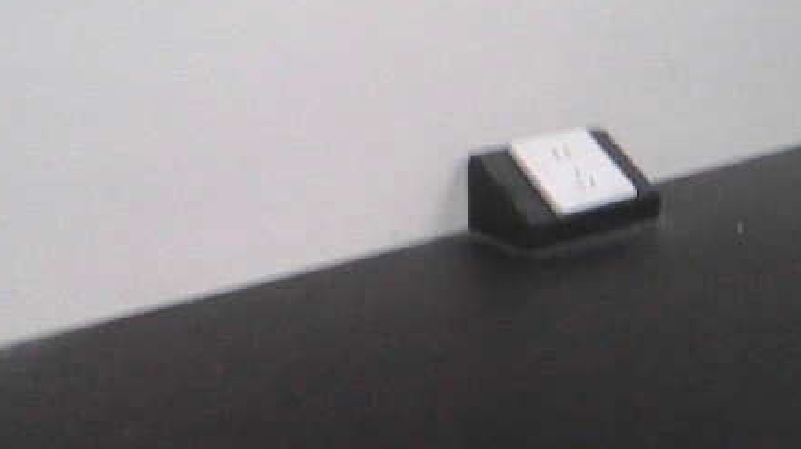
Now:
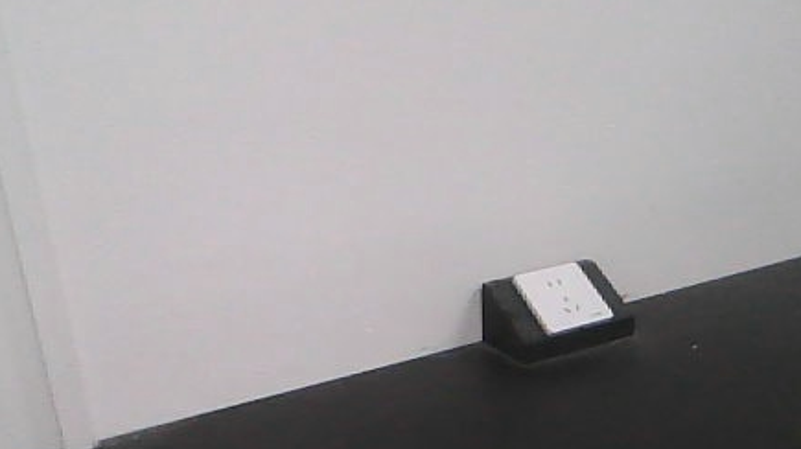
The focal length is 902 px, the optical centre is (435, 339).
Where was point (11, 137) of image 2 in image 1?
out of view
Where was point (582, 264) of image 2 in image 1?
[594, 132]
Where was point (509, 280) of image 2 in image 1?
[504, 149]
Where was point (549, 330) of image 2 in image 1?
[560, 210]
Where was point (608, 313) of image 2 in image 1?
[630, 192]
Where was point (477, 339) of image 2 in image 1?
[463, 225]
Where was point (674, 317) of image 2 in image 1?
[701, 200]
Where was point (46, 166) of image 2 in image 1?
out of view
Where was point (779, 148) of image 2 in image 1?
out of view
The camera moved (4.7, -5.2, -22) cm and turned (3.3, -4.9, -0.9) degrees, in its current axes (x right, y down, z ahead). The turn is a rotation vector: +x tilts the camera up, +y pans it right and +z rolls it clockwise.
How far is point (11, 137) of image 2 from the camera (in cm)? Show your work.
Match in image 1: out of view, so can't triangulate
Depth by eye: about 73.6 cm
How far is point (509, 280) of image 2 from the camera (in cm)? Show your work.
Match in image 1: (504, 149)
Lens distortion: small
Without the rotation = (504, 149) rotated by (-3.3, 4.9, 0.9) degrees = (584, 203)
Parallax in y = 203 - 280 = -77 px
Pixels from centre = 203 - 339 = -136 px
Depth = (focal length * move down - pixels from centre * move ahead) / parallax = (902 * (-5.2) - (-136) * (-22)) / (-77) = (-4690.4 - 2992) / (-77) = -7682.4 / (-77) = 99.8 cm
